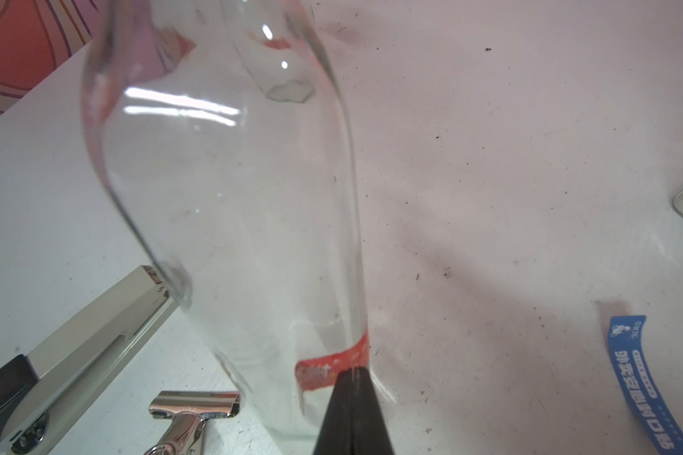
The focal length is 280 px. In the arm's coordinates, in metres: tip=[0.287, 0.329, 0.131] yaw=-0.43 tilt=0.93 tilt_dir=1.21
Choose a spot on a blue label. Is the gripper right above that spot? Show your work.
Blue label: at (642, 394)
Spot straight below the gripper: (374, 378)
Offset right in the picture ≈ 0.172 m
Offset up in the picture ≈ -0.007 m
Picture right, in the arm's axes = (cos(yaw), sin(yaw)) = (cos(-0.43), sin(-0.43)) = (0.909, -0.417)
Picture up, in the arm's axes = (-sin(yaw), cos(yaw)) = (0.417, 0.909)
Move = offset right × picture right + offset up × picture up = 0.172 × (0.909, -0.417) + (-0.007) × (0.417, 0.909) = (0.153, -0.078) m
Target = tip + move = (0.287, 0.329) + (0.153, -0.078) = (0.440, 0.251) m
Distance to move = √(0.153² + (-0.078)²) = 0.172 m
Lined up (within 0.02 m)? 0.172 ≥ 0.02, so no
